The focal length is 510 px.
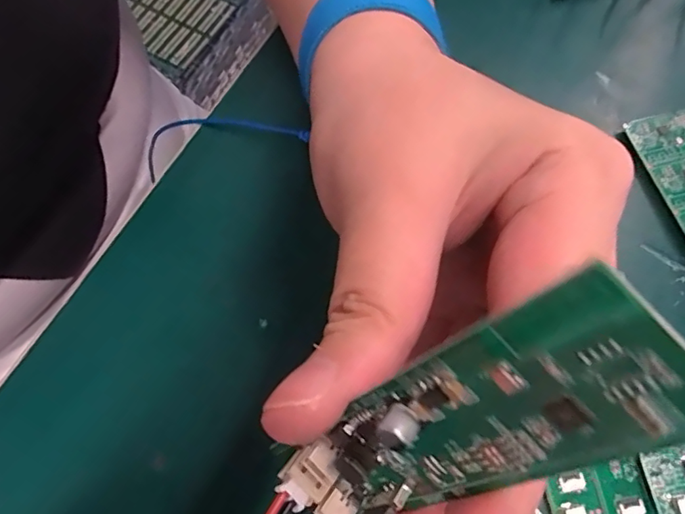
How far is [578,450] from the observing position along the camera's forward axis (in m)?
0.06

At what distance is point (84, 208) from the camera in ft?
0.87

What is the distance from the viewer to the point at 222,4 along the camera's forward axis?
2.199ft

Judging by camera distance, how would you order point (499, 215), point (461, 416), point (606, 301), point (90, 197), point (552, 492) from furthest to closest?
point (90, 197)
point (552, 492)
point (499, 215)
point (461, 416)
point (606, 301)

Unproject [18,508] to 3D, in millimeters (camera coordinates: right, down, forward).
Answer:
(-114, 88, 189)

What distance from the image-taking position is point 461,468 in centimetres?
7.5

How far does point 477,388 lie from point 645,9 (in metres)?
0.28

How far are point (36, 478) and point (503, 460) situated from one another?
0.19 m

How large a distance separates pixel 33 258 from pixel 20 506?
110mm

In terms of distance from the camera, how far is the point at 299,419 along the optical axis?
3.12 inches

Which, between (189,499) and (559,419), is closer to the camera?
(559,419)

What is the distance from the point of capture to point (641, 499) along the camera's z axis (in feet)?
0.54

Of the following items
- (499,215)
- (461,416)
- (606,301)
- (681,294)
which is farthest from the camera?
(681,294)

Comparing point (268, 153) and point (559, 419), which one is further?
point (268, 153)

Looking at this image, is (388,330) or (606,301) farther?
(388,330)

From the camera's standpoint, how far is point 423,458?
79mm

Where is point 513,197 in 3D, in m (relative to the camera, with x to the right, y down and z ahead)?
(0.034, -0.012, 0.099)

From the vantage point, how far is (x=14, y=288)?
0.806 ft

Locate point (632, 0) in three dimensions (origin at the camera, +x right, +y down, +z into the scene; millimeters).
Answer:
(146, -128, 247)

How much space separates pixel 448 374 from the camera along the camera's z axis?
66 millimetres

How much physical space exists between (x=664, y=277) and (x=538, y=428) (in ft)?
0.56
